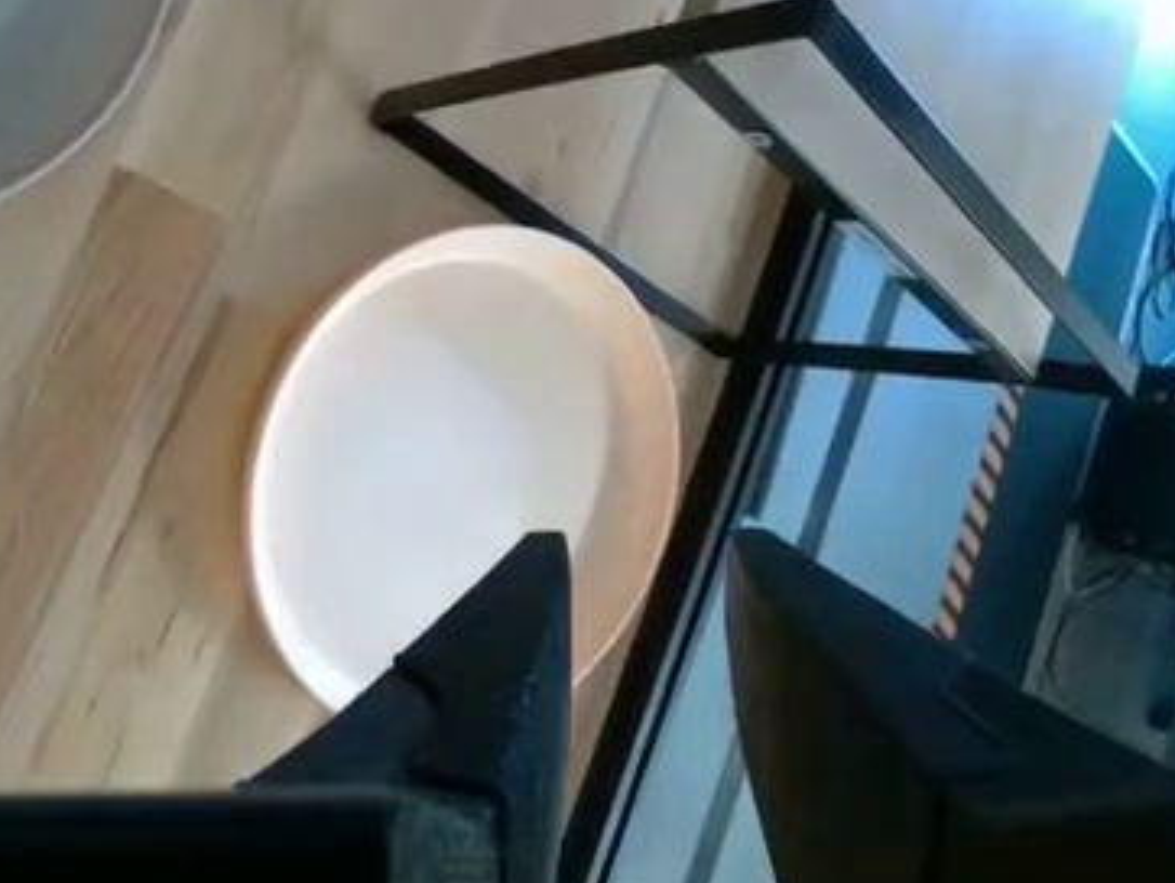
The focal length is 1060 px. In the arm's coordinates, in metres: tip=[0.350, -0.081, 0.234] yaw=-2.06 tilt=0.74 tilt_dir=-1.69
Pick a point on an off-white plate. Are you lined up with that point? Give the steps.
Off-white plate: pixel (472, 407)
Spot straight below the gripper: (34, 386)
Error right in the picture ≈ 0.151 m
Error up in the picture ≈ -0.017 m
Picture right, in the arm's axes = (cos(yaw), sin(yaw)) = (cos(-2.06), sin(-2.06)) = (-0.470, -0.883)
Picture up, in the arm's axes = (-sin(yaw), cos(yaw)) = (0.883, -0.470)
Move = error right × picture right + error up × picture up = 0.151 × (-0.470, -0.883) + (-0.017) × (0.883, -0.470) = (-0.086, -0.125) m
Target = tip + move = (0.350, -0.081) + (-0.086, -0.125) = (0.264, -0.206) m
Distance to move = √((-0.086)² + (-0.125)²) = 0.152 m
Lined up (within 0.02 m)? 0.152 ≥ 0.02, so no
